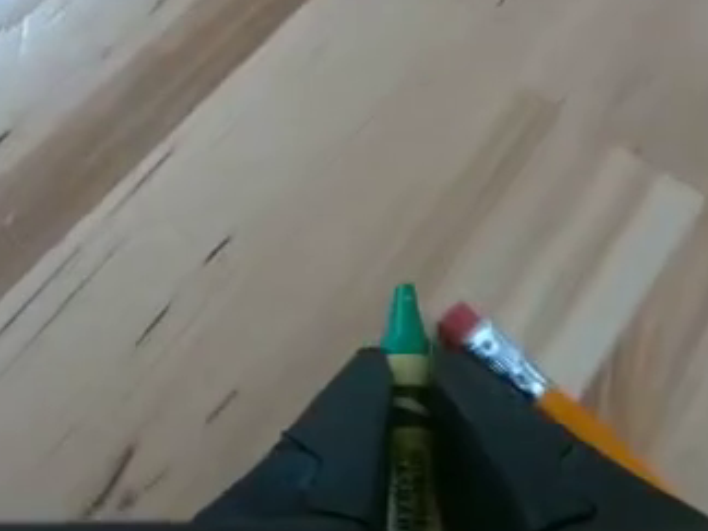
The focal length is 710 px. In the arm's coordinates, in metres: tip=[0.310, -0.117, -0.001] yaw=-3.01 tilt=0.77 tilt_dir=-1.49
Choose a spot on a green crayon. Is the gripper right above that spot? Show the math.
Green crayon: pixel (407, 337)
Where the gripper would land: (414, 389)
Gap right in the image ≈ -0.001 m
Gap up in the image ≈ 0.006 m
Image right, in the arm's axes = (cos(yaw), sin(yaw)) = (cos(-3.01), sin(-3.01)) = (-0.991, -0.131)
Image up, in the arm's axes = (-sin(yaw), cos(yaw)) = (0.131, -0.991)
Move = gap right × image right + gap up × image up = -0.001 × (-0.991, -0.131) + 0.006 × (0.131, -0.991) = (0.002, -0.006) m
New position = tip + move = (0.310, -0.117) + (0.002, -0.006) = (0.312, -0.123) m
Length of the move = √(0.002² + (-0.006)²) = 0.006 m
Lined up (within 0.02 m)? 0.006 < 0.02, so yes
